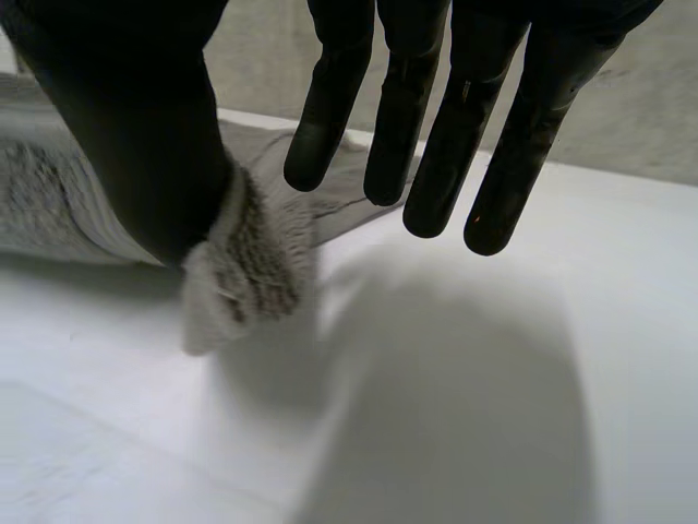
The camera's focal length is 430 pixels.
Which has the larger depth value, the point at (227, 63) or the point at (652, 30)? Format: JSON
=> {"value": "point at (227, 63)"}
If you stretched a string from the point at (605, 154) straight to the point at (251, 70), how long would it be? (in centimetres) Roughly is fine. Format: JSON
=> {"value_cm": 52}
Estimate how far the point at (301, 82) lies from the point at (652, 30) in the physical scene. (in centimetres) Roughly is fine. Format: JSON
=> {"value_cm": 44}
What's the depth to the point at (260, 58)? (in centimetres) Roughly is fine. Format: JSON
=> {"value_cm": 67}
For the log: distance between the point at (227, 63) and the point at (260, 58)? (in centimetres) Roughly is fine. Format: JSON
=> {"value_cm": 7}
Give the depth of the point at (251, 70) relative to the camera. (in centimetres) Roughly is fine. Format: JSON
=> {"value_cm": 68}
